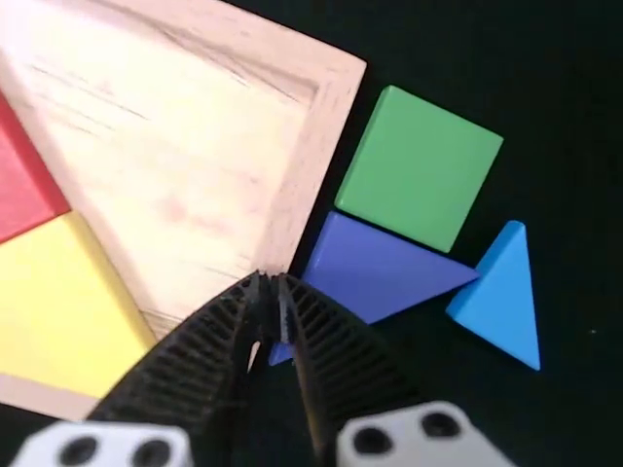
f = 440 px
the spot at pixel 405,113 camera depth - 4.6 in.
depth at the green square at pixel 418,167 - 4.7 in.
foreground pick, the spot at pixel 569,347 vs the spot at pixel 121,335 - The spot at pixel 121,335.
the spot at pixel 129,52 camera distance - 4.5 in.
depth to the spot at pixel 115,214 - 4.8 in.
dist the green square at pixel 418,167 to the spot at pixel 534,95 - 1.6 in.
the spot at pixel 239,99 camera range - 4.7 in.
